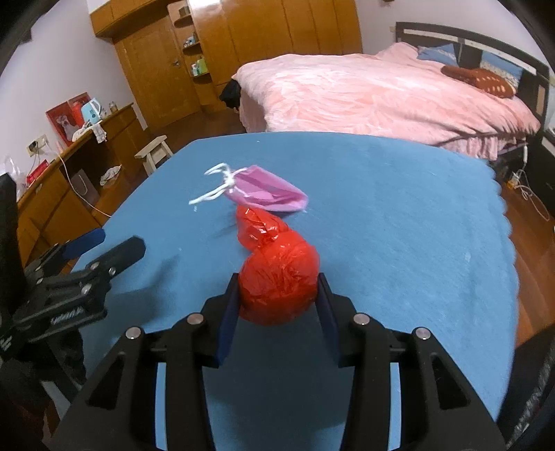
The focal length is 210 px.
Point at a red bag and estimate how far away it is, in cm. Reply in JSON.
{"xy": [278, 276], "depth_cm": 10.4}
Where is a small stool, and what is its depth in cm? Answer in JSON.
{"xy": [156, 151], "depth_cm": 149.1}
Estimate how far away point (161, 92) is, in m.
2.438
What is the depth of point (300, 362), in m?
0.122
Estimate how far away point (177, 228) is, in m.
0.236
